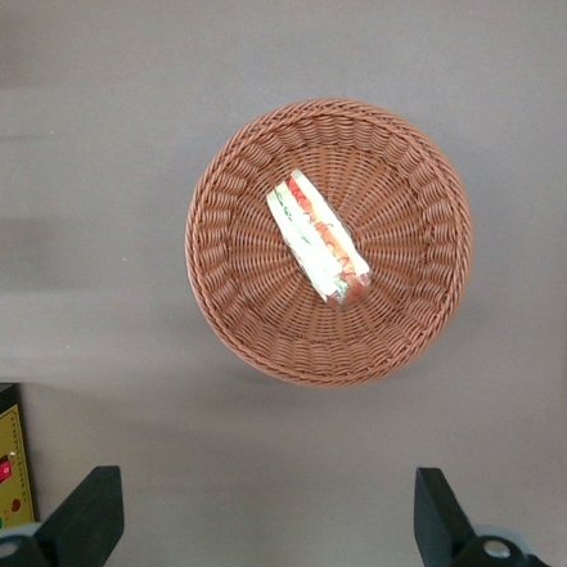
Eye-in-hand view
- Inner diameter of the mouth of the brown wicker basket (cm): 27 cm
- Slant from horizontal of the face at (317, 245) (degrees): 41 degrees
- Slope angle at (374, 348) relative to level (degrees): 56 degrees
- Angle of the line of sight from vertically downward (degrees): 9 degrees
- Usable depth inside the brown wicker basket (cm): 4 cm
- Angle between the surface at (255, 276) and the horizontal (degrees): 3 degrees
